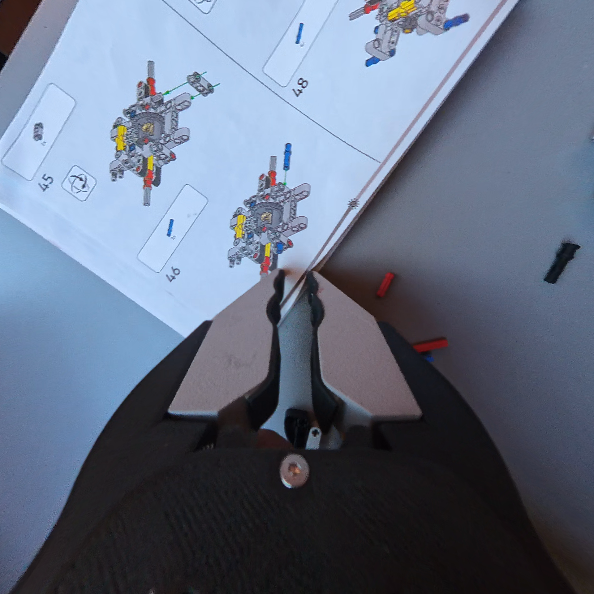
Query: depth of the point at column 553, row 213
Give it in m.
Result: The depth is 0.151 m.
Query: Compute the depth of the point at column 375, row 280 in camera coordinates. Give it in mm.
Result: About 155 mm.
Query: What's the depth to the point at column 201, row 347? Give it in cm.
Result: 8.3 cm or so.
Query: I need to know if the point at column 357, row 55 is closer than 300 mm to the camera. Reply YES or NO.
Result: YES.
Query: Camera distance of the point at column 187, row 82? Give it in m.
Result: Close to 0.143 m.
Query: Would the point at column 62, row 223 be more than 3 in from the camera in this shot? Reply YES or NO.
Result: YES.
